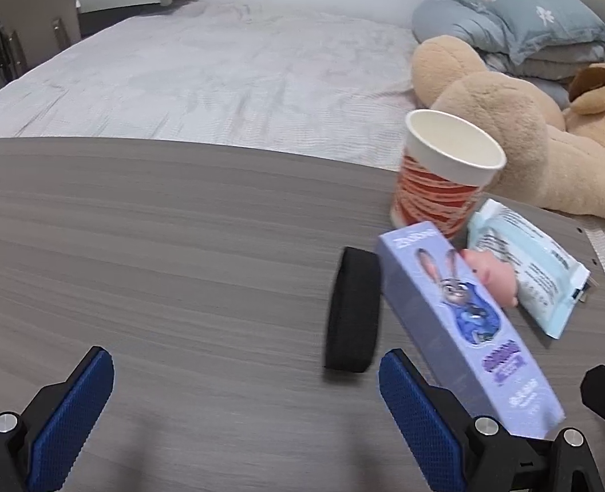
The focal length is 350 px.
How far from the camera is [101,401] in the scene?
9.0 centimetres

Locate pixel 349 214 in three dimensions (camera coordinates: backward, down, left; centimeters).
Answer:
(-26.0, -2.3, -3.5)

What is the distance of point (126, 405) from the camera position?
14.3 cm

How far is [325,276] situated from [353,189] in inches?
3.74

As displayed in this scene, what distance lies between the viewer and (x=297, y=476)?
0.443 feet

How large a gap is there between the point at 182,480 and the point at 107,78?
803mm

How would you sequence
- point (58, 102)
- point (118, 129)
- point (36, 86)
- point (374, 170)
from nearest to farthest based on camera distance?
point (374, 170) → point (118, 129) → point (58, 102) → point (36, 86)

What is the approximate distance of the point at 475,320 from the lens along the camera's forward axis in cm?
16.9

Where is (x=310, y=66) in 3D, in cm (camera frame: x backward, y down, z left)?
(-77.0, -43.2, -3.2)

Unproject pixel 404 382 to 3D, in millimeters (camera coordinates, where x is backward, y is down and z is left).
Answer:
(-97, 40, -32)

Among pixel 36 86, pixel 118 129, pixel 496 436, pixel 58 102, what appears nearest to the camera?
pixel 496 436

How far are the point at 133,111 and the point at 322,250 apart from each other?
19.11 inches

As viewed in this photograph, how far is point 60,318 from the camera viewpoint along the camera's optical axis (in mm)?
167

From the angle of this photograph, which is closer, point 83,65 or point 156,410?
point 156,410

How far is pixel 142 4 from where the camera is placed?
1.079m

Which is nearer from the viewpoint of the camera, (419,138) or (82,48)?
(419,138)

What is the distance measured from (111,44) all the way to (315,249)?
3.377ft

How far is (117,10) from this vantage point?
108.3cm

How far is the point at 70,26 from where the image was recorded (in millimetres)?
919

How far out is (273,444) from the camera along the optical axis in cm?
14.4

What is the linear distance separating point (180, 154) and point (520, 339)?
29.1 cm

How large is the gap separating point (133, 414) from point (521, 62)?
45.74 inches

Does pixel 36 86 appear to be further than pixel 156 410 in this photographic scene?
Yes
